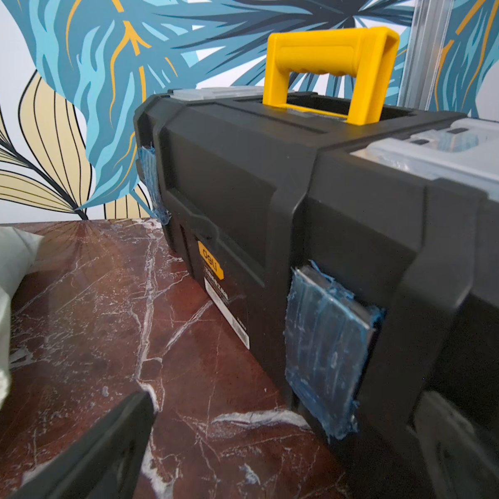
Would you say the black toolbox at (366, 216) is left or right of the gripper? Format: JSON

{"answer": "right"}

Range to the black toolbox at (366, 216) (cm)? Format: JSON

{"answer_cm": 10.9}

